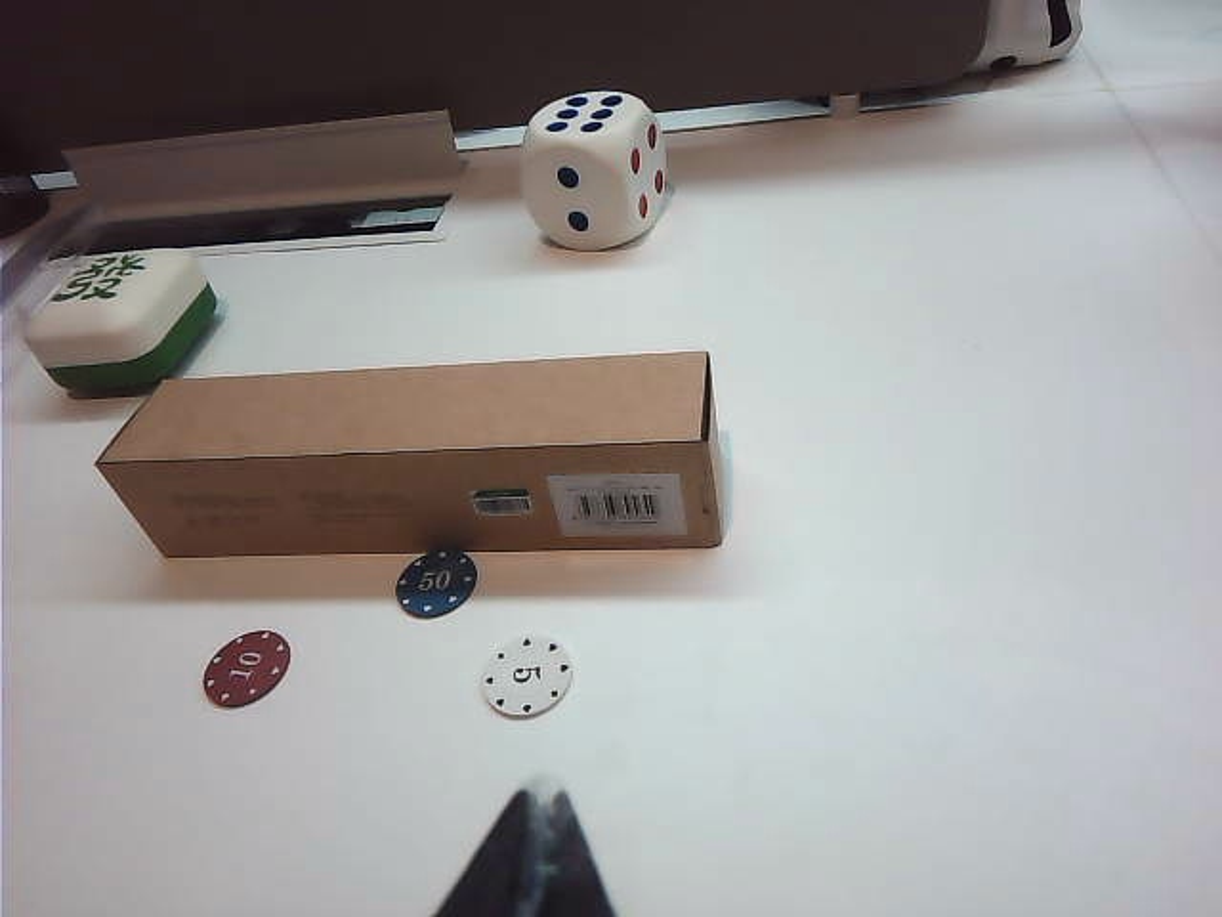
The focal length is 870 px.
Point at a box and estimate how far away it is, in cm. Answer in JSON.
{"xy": [541, 453], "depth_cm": 37.7}
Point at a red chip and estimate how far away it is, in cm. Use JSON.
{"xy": [249, 667], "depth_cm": 39.3}
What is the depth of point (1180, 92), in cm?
65.8
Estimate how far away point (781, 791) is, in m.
0.32
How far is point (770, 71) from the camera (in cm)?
68.8
